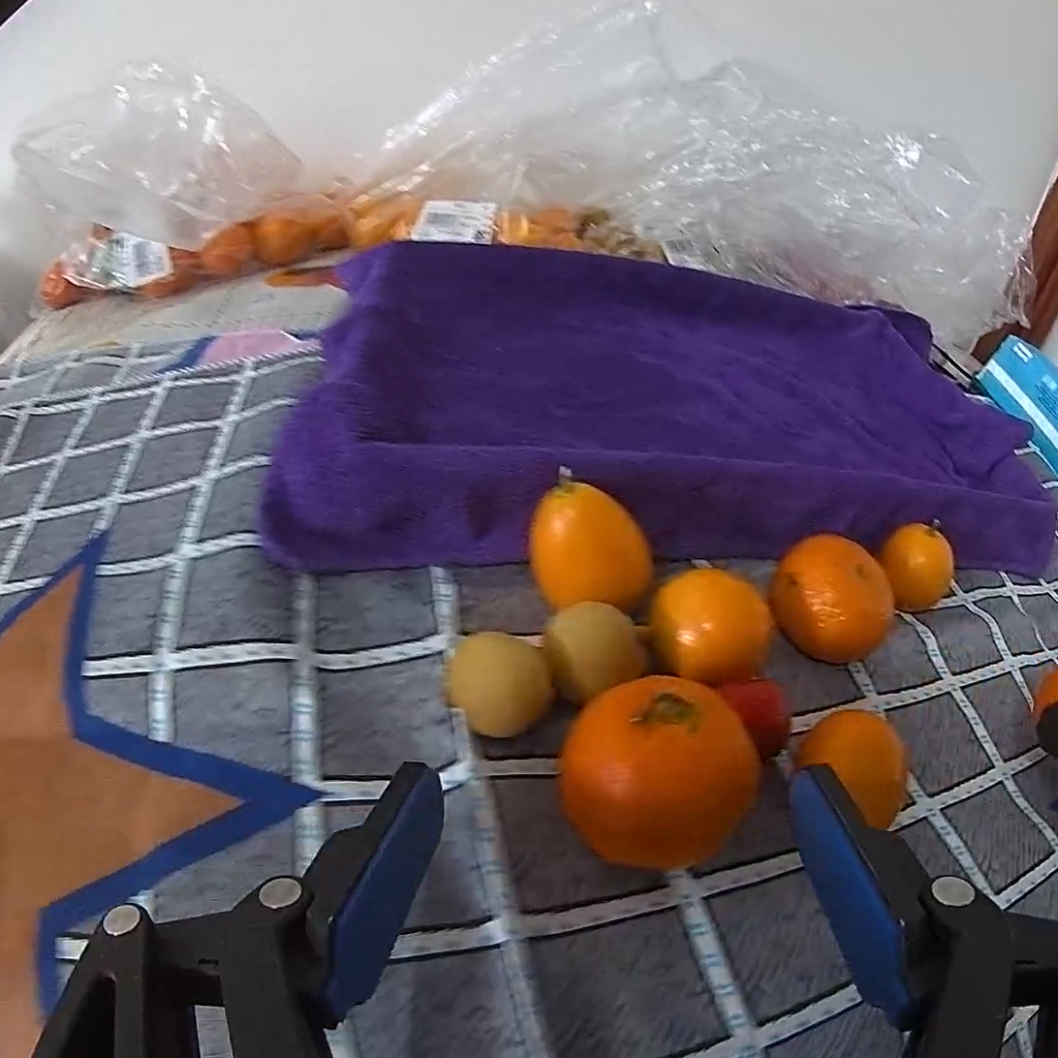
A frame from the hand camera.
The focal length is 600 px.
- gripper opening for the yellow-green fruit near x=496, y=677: 0.025 m
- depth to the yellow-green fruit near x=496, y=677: 0.132 m
